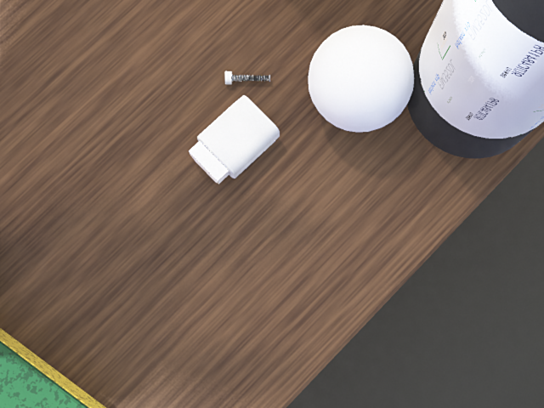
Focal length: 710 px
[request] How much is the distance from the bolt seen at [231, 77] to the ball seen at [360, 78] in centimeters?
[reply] 8.6 centimetres
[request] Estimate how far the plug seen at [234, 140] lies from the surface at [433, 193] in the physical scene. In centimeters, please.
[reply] 11.6 centimetres
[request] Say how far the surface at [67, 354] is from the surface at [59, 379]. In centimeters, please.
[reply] 2.0 centimetres
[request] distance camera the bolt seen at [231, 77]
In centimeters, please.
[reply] 40.8 centimetres
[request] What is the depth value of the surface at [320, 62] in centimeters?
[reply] 36.8 centimetres
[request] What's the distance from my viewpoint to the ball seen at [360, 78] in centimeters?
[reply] 35.5 centimetres
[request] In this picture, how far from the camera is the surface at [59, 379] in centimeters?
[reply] 36.6 centimetres
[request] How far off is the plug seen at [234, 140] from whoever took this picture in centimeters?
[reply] 38.8 centimetres
